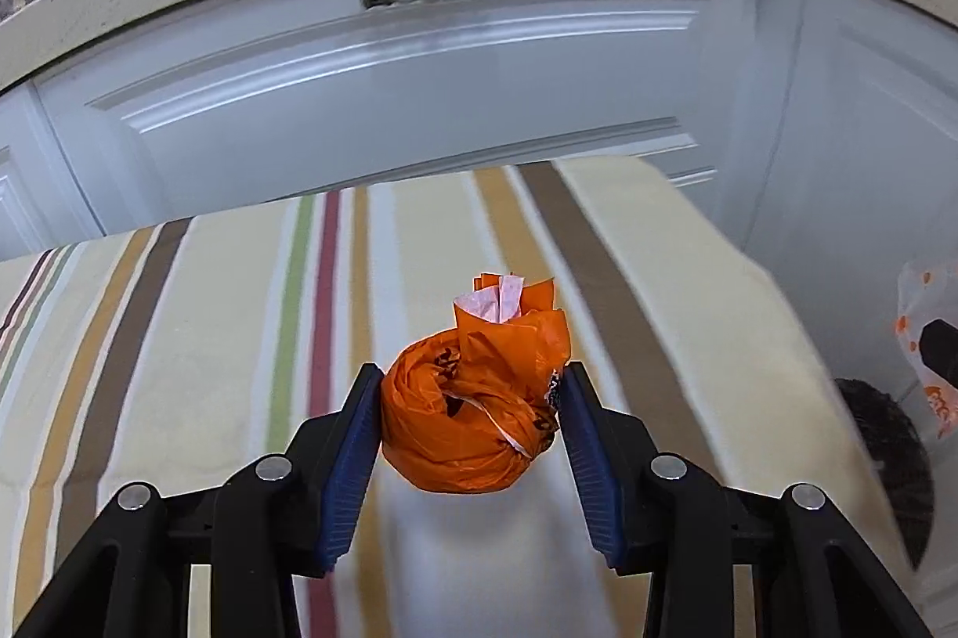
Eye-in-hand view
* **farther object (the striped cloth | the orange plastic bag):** striped cloth
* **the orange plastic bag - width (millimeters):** 36
